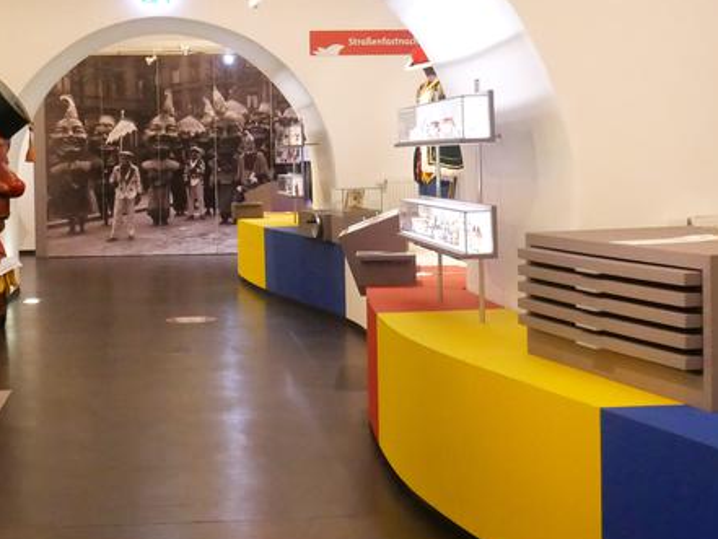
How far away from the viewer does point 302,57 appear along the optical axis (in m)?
13.2

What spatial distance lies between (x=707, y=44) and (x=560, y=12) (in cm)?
59

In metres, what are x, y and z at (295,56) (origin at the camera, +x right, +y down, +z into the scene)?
(-0.68, -2.28, 13.16)

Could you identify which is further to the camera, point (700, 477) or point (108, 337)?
point (108, 337)

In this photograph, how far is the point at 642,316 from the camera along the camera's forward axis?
342 centimetres

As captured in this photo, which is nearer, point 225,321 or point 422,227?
point 422,227

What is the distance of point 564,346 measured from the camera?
13.0 ft

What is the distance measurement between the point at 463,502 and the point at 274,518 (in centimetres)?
75

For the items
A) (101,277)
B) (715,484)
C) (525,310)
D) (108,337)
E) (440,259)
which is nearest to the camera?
(715,484)

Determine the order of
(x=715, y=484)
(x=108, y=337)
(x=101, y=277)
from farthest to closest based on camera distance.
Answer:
(x=101, y=277)
(x=108, y=337)
(x=715, y=484)

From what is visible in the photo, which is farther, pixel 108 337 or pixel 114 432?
pixel 108 337

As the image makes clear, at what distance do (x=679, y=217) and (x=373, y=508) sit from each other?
5.33 ft

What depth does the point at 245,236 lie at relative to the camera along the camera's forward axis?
13.2 metres

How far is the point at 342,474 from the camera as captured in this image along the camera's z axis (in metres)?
5.10

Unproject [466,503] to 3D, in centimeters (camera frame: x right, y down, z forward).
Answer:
(35, 78, 414)

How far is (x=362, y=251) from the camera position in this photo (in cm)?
726

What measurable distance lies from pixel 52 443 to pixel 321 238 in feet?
16.2

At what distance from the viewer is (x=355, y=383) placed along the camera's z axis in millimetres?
7192

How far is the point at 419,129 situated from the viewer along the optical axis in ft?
18.9

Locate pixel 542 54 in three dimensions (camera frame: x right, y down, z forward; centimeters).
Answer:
(70, -82, 471)

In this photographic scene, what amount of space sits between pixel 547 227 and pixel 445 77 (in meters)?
1.49

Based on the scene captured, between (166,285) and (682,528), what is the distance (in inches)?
407

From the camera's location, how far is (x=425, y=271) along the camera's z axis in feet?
26.3
